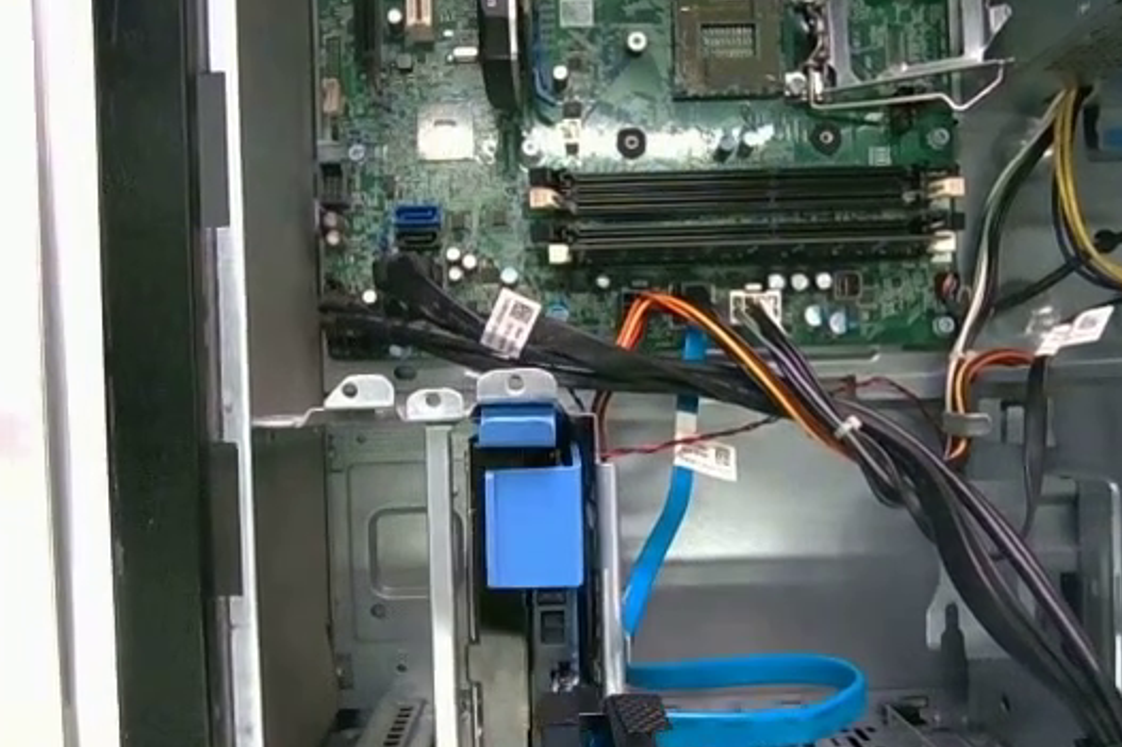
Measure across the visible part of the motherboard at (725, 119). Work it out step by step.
Physical span ≈ 24.4 cm
Opposite edges: (320, 119), (952, 119)
Span in the image = 952 - 320 = 632 px
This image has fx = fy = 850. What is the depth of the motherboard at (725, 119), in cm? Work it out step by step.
Depth = focal length · physical span / span in the image = 850 · 24.4 / 632 = 32.8 cm
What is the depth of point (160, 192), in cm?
16.8
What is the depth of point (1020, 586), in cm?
23.8
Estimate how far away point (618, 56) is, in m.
0.325
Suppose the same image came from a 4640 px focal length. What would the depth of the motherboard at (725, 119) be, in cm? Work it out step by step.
Depth = focal length · physical span / span in the image = 4640 · 24.4 / 632 = 179.1 cm
